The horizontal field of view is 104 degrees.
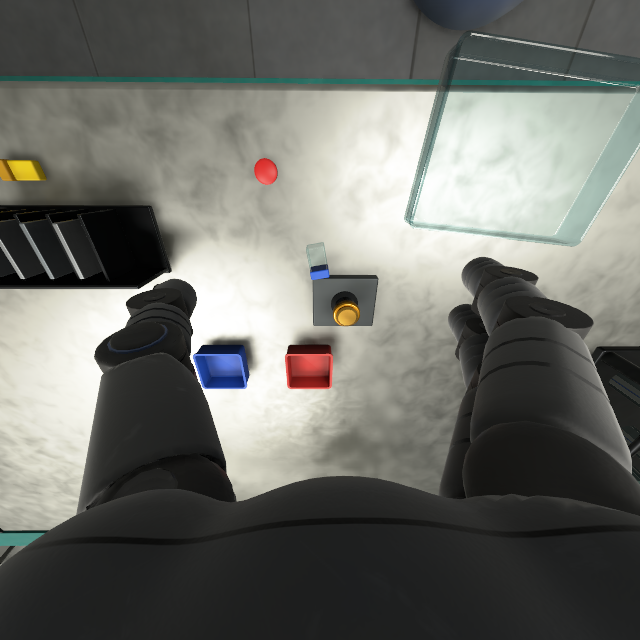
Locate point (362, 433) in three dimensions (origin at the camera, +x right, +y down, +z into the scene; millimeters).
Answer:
(140, 373, 811)

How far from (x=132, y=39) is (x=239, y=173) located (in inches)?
40.79

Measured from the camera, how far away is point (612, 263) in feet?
1.73

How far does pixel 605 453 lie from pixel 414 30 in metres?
1.40

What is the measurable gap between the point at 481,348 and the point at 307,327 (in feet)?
1.64

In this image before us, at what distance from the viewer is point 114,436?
0.06m

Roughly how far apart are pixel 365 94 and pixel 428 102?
10.2 centimetres

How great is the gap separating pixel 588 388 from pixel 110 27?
1568mm

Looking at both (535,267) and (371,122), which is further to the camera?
(535,267)

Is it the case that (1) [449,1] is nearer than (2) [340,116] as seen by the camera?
No

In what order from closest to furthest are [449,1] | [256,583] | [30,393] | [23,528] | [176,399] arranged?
[256,583] < [176,399] < [30,393] < [449,1] < [23,528]

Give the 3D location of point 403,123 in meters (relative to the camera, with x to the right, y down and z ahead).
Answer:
(0.137, -0.323, 0.406)

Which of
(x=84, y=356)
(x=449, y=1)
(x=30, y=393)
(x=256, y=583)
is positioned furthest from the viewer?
(x=449, y=1)

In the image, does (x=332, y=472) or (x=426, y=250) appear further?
(x=332, y=472)

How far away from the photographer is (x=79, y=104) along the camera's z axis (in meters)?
0.39

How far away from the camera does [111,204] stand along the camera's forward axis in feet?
1.52

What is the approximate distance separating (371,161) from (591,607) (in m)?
0.51

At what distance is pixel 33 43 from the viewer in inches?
35.44

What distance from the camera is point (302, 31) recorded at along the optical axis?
890 mm

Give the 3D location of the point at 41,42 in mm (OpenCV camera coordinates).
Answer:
(-1015, -1011, 899)

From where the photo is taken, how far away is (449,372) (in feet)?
2.23

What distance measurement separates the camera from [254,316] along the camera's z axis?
58.7 centimetres

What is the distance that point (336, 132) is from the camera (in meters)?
0.41
